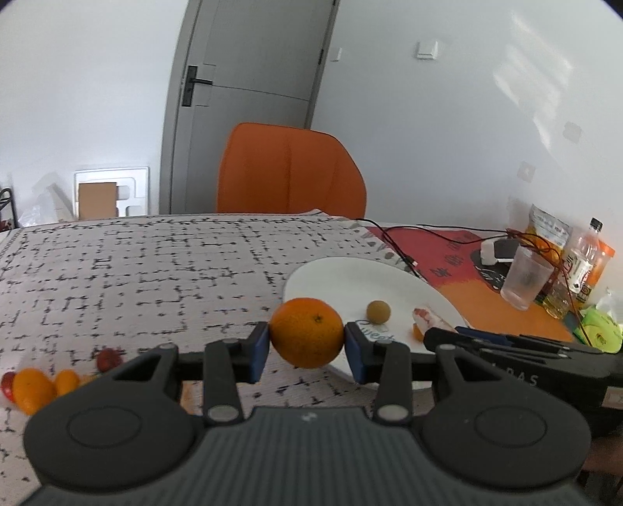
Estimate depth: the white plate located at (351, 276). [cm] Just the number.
35.8
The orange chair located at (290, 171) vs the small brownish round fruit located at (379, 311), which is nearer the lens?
small brownish round fruit
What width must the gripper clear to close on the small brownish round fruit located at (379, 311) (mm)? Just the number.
29
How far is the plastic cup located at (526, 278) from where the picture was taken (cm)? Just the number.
42.2
